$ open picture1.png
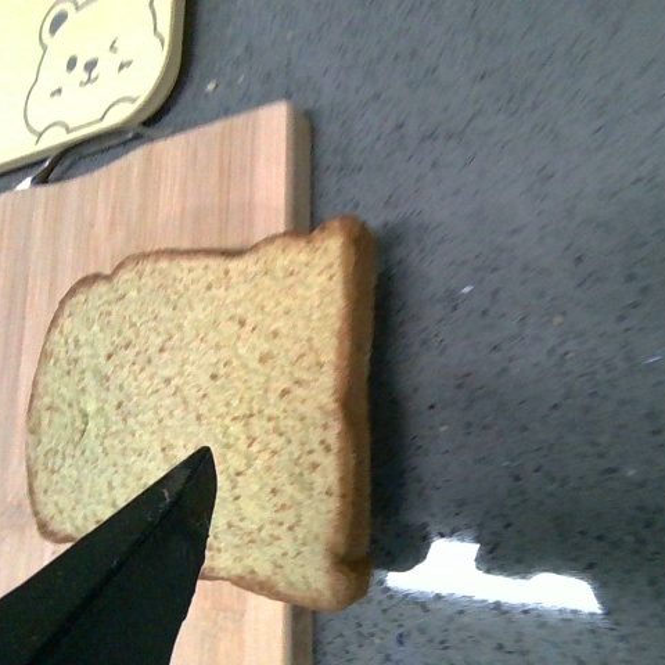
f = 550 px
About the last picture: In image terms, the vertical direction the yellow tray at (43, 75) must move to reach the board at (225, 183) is down.
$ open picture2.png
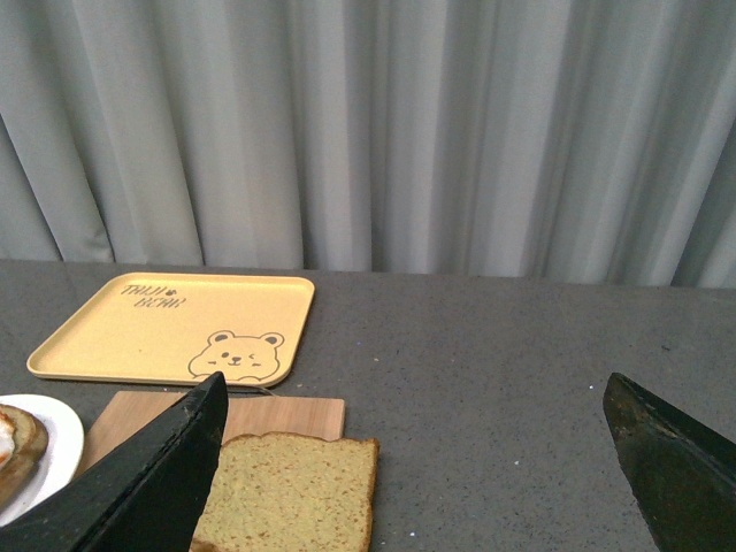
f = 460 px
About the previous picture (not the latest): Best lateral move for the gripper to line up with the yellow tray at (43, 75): left.
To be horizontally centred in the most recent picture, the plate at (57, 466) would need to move right.
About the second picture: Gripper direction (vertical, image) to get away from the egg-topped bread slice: up.
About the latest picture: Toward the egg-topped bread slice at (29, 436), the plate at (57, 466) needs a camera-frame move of 3.2 centimetres left, 2.3 centimetres up and 0.9 centimetres forward.
